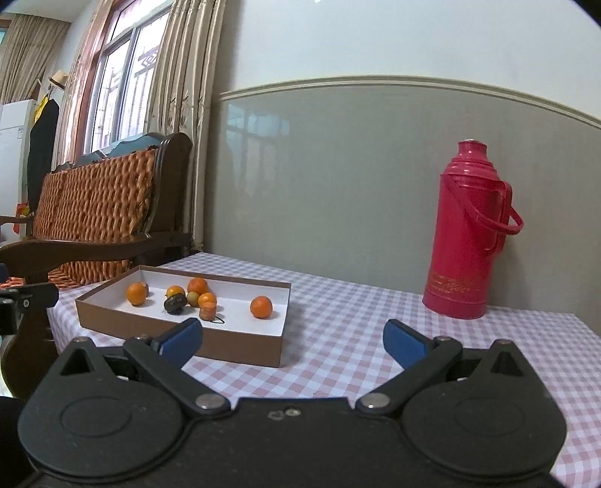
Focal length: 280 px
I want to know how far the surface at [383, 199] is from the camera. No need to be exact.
671mm.

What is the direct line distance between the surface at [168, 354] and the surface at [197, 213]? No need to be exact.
850mm.

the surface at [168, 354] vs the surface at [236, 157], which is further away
The surface at [236, 157].

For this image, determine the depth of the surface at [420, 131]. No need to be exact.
599mm.

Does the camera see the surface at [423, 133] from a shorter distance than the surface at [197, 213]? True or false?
True.

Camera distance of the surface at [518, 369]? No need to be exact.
61mm.

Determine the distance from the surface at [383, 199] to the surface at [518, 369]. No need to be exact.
654mm.

